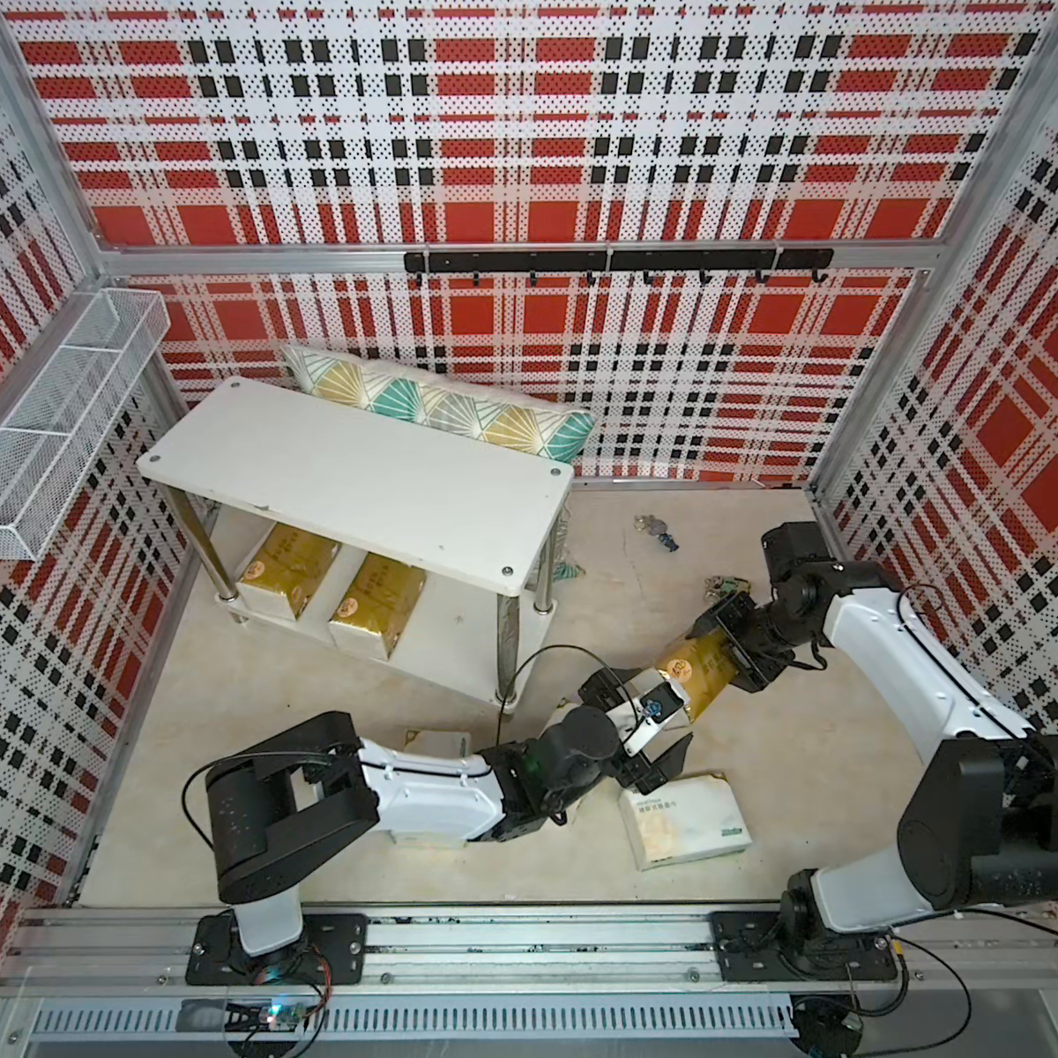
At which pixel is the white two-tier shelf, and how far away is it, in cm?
(431, 552), 69.4 cm
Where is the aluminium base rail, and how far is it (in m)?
(225, 985), 0.727 m
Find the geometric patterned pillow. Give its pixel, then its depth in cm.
(547, 431), 78.3 cm
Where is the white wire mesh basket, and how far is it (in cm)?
(11, 499), 70.2 cm
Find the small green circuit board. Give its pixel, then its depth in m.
(241, 1016), 0.733 m
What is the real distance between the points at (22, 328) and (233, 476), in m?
0.346
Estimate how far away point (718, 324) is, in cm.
103.0
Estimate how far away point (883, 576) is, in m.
0.615
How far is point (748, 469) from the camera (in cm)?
125.9
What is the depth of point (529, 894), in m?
0.790
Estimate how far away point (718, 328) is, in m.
1.038
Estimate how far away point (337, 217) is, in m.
0.890
